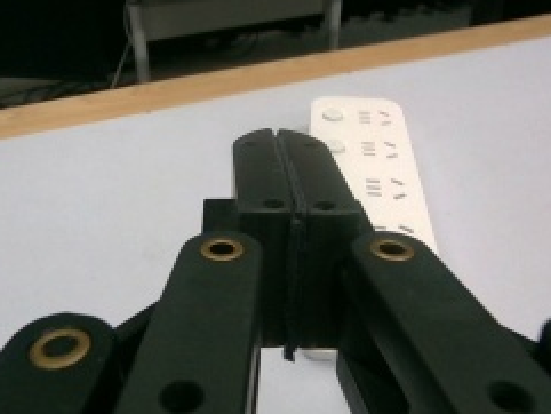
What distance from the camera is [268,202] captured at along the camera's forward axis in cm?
8.1

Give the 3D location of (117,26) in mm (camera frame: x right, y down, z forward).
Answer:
(-615, -704, 1875)

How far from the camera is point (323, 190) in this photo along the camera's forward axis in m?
0.085

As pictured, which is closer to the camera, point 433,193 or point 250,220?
point 250,220

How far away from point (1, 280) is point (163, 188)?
0.392 ft

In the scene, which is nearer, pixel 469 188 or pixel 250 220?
pixel 250 220

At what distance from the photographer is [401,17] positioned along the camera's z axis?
2897 mm

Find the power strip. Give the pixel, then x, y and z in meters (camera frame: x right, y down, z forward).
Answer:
[378, 174], at (0.063, -0.020, 0.312)

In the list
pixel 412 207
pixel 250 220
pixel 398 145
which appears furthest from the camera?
pixel 398 145

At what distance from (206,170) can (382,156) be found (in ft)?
0.416

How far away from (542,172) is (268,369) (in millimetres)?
257

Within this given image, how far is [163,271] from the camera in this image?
284mm

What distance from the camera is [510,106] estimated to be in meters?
0.452

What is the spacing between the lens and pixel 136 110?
470 mm

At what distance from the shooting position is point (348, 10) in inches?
108.99

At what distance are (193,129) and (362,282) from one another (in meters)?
0.360

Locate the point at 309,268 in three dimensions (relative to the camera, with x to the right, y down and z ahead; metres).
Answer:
(0.005, 0.010, 0.081)

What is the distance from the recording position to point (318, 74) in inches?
20.93
